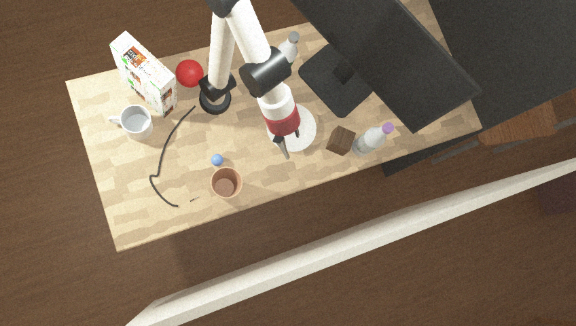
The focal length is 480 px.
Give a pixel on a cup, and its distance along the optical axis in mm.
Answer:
[226,182], 1443 mm

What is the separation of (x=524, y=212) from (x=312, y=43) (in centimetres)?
169.1

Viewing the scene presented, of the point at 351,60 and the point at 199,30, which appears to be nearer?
the point at 351,60

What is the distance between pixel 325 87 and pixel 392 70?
307 millimetres

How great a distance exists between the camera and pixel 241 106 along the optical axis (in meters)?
1.51

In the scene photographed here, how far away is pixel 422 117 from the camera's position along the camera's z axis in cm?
135.0

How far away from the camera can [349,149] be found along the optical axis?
147.2 cm

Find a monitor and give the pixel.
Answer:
(382,61)

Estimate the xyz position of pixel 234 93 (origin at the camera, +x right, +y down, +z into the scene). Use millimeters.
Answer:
(-167, -218, 1512)

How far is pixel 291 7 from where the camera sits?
259.1cm

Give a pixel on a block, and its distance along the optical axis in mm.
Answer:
(340, 140), 1472 mm

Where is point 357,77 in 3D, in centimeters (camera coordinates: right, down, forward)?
(23.0, -28.4, 159.9)

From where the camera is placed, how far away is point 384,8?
116.6cm

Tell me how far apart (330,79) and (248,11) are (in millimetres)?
694

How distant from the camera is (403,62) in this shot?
1.25 meters

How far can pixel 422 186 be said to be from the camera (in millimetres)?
2519

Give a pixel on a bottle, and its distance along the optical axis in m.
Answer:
(371, 139), 1.406 m

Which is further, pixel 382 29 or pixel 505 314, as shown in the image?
pixel 505 314

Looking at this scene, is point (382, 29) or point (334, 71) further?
point (334, 71)

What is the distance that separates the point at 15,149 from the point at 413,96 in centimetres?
177.7

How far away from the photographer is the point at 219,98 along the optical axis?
1351 mm
